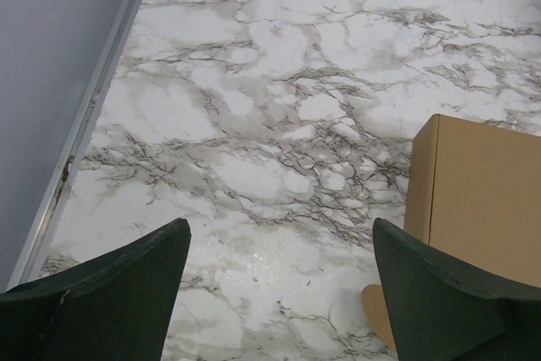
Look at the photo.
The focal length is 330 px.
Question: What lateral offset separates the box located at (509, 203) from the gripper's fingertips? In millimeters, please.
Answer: For the box located at (509, 203): 214mm right.

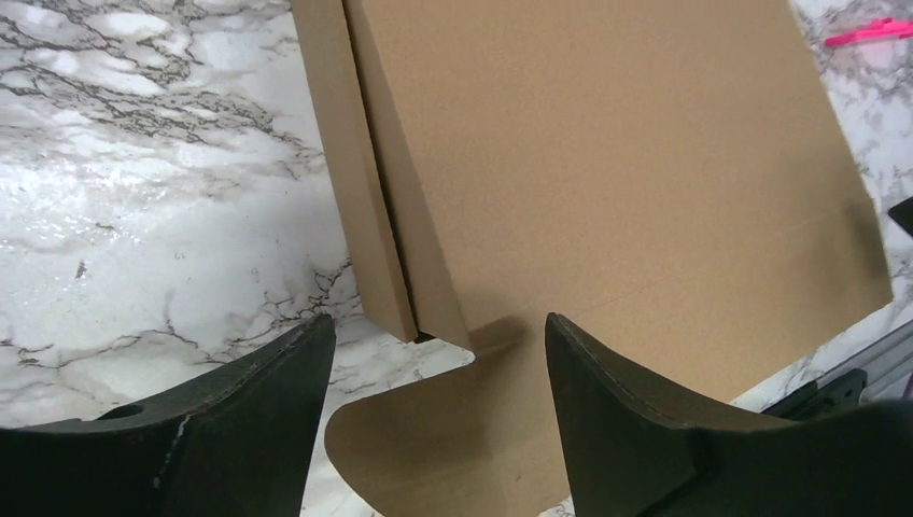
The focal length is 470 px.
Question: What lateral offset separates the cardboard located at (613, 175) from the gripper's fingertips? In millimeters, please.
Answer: For the cardboard located at (613, 175): 67mm right.

